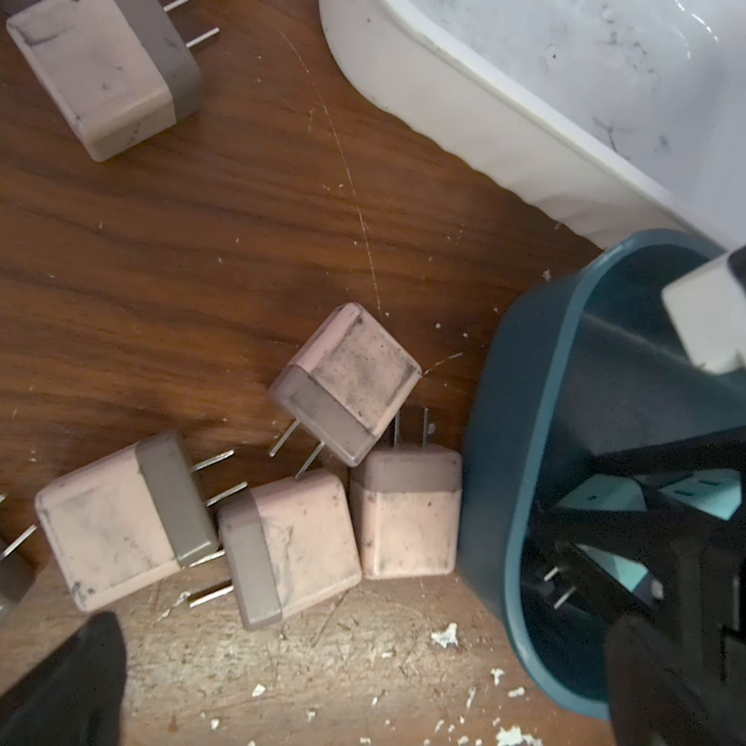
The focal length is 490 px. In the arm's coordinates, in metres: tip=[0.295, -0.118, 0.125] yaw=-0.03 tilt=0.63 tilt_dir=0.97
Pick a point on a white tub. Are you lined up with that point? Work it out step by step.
White tub: pixel (623, 33)
Spot straight below the gripper: (273, 501)
Offset right in the picture ~ 0.183 m
Offset up in the picture ~ 0.204 m
Picture right, in the arm's axes = (cos(yaw), sin(yaw)) = (cos(-0.03), sin(-0.03)) = (1.000, -0.030)
Picture up, in the arm's axes = (-sin(yaw), cos(yaw)) = (0.030, 1.000)
Move = offset right * picture right + offset up * picture up = 0.183 * (1.000, -0.030) + 0.204 * (0.030, 1.000) = (0.189, 0.199) m
Goal = tip + move = (0.295, -0.118) + (0.189, 0.199) = (0.484, 0.081) m
Distance to move = sqrt(0.189**2 + 0.199**2) = 0.274 m
Lined up (within 0.02 m)? 0.274 >= 0.02, so no
